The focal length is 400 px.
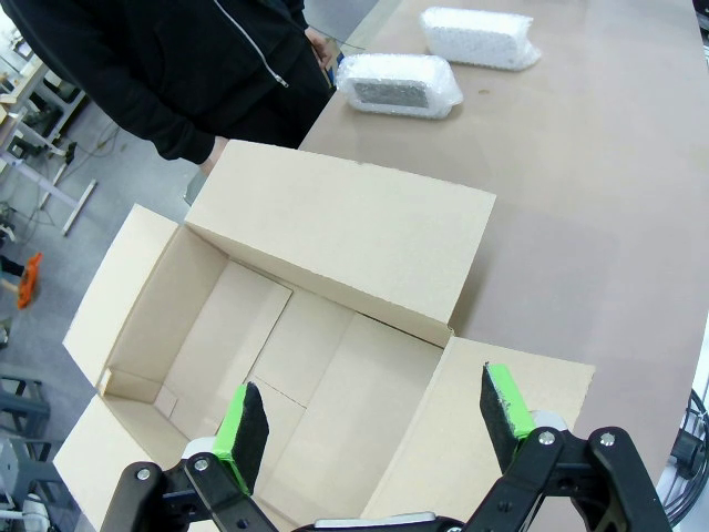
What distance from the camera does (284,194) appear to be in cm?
41.6

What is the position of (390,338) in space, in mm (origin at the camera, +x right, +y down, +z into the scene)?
(40, 73, 426)

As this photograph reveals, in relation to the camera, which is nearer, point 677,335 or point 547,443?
point 547,443

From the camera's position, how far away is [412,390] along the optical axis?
39.7 cm

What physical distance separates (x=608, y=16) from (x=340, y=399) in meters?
0.752

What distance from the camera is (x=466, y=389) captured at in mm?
279

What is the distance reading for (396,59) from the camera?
492 mm

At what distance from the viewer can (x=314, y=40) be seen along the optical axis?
0.823 metres

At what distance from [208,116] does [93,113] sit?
11.779 feet

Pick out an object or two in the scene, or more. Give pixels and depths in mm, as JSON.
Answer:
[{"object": "open cardboard box", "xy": [277, 333], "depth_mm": 479}]

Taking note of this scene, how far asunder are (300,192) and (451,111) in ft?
0.874

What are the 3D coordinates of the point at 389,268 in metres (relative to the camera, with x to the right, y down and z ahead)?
(0.031, -0.002, 0.342)

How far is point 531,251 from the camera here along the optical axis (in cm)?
41.3

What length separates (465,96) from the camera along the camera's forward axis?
52.5 centimetres

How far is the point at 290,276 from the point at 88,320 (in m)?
0.308

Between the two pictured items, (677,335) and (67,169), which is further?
(67,169)

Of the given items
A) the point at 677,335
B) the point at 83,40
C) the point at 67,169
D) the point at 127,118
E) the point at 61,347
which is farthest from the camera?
the point at 67,169

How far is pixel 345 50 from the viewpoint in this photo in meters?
2.146
